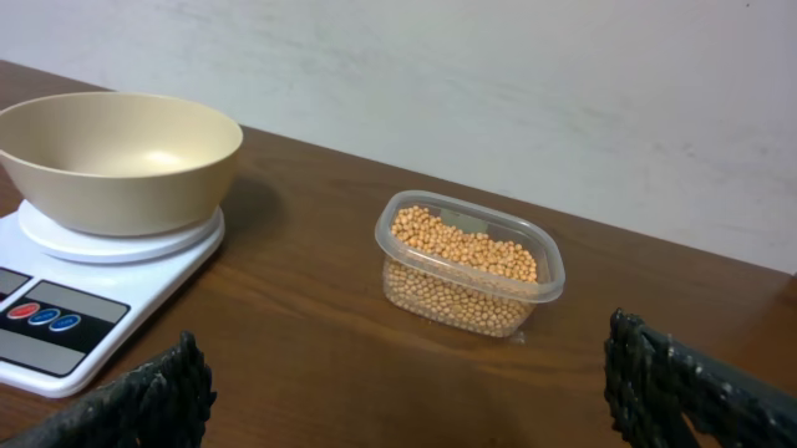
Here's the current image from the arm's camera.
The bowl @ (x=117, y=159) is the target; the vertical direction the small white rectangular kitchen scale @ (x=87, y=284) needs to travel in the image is up.
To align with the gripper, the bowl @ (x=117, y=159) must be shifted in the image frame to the right.
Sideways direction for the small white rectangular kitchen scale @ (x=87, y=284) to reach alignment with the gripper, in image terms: right.
